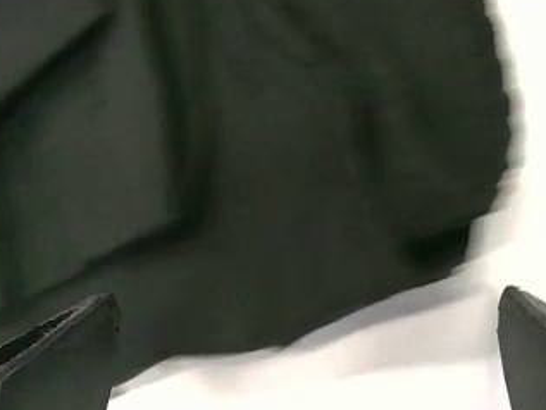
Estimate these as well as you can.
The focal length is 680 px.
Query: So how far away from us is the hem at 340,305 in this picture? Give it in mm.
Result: 161 millimeters
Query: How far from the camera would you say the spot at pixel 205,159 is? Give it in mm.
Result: 172 millimeters
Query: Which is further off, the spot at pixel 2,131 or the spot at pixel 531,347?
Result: the spot at pixel 2,131
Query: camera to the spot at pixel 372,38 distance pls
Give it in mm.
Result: 151 millimeters
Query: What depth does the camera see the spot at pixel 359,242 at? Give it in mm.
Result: 158 millimeters
